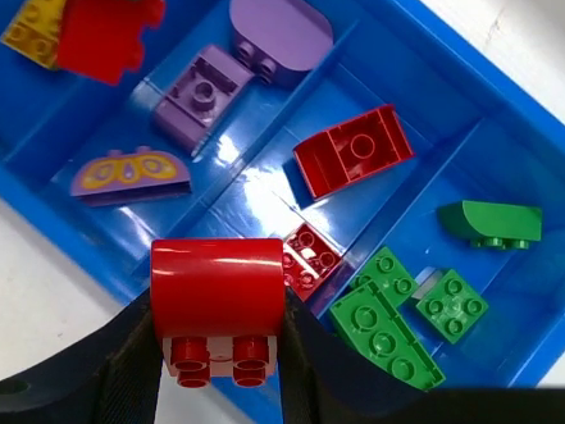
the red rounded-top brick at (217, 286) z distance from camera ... 11.6 centimetres
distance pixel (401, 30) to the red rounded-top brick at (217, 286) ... 19.1 centimetres
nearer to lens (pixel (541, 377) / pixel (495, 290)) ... pixel (541, 377)
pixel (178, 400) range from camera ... 28.7 centimetres
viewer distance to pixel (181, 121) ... 28.5 centimetres
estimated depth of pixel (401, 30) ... 25.7 centimetres
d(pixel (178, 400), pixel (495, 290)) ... 19.9 centimetres
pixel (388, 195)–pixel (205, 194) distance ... 11.6 centimetres
